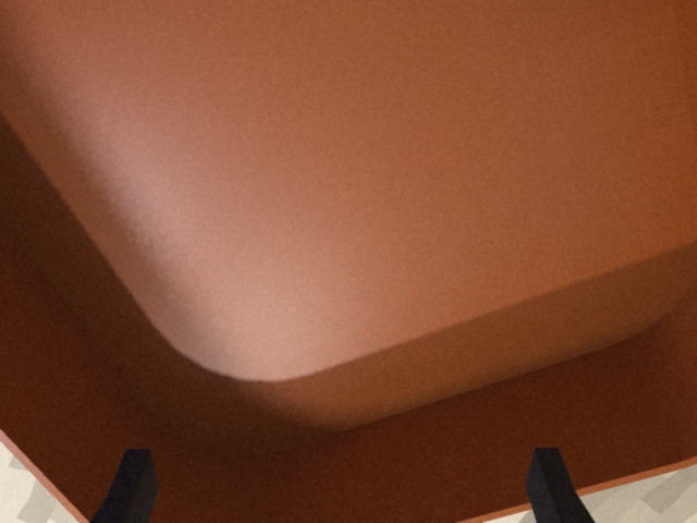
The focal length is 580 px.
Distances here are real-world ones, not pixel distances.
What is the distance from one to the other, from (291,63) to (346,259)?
0.090 meters

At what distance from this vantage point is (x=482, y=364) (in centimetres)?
29.7

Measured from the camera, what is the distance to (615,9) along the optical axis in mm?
218

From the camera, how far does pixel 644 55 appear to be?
22.5cm

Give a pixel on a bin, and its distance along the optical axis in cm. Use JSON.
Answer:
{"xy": [346, 251], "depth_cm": 26.8}

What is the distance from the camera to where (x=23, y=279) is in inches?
10.32

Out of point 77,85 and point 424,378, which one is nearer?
point 77,85

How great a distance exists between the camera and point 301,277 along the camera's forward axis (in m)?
0.275

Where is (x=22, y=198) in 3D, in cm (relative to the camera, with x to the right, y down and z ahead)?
(-14.5, -2.8, 25.8)

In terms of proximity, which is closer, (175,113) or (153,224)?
(175,113)

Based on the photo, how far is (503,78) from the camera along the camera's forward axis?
0.231 meters

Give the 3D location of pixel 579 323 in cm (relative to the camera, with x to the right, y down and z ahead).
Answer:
(11.3, 3.0, 28.4)

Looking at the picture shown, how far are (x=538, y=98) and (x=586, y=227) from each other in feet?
0.210

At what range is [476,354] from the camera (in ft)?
0.965

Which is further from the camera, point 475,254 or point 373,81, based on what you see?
point 475,254

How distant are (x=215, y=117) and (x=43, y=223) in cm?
9.7

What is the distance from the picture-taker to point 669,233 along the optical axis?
261mm

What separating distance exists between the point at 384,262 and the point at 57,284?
157 millimetres
